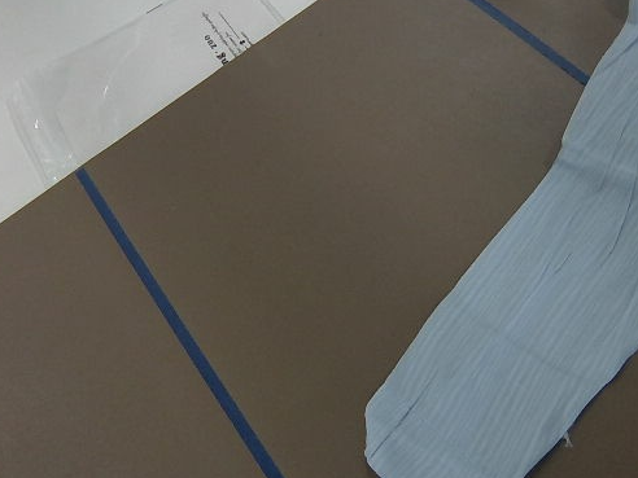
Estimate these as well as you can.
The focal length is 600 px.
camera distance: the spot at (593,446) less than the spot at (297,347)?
Yes
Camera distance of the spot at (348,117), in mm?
It's about 550 millimeters away.
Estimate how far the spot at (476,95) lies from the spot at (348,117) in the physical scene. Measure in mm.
The distance is about 117 millimeters.
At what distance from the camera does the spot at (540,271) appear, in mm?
I'd say 451 millimeters.
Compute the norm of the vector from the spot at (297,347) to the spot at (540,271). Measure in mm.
Just about 195 millimeters.
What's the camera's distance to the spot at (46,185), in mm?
About 725 millimeters.
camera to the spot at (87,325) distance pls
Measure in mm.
519 millimeters, roughly.
